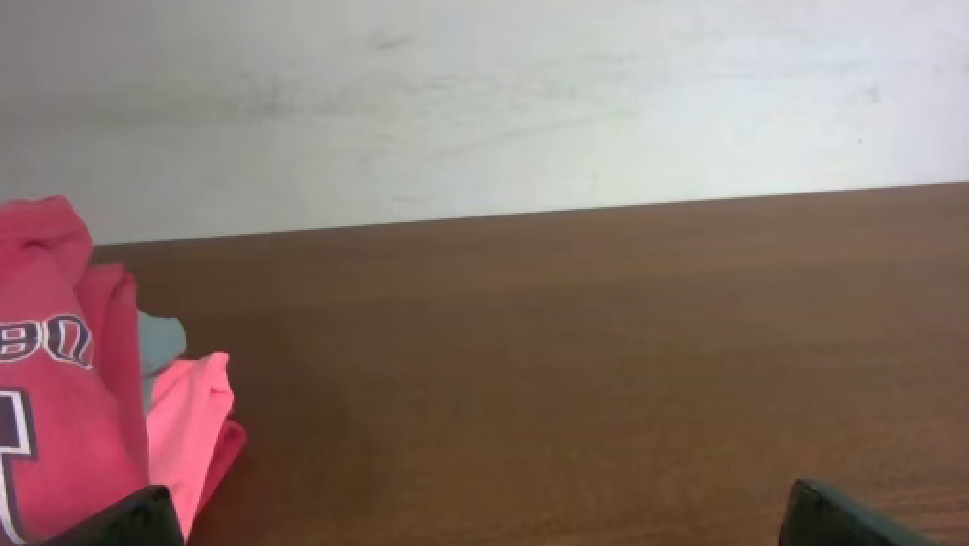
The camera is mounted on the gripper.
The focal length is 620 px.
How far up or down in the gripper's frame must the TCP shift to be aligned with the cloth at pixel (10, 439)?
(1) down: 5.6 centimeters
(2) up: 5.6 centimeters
(1)
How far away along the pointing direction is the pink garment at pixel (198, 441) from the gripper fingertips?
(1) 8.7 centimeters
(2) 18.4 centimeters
(2)
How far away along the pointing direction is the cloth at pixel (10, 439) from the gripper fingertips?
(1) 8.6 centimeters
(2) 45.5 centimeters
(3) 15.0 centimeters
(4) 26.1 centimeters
(1)
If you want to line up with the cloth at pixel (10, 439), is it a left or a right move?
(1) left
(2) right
(1)
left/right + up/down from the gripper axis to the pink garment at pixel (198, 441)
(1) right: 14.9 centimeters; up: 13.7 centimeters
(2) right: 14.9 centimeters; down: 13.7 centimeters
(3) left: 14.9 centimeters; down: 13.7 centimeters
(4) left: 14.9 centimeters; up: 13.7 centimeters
(3)
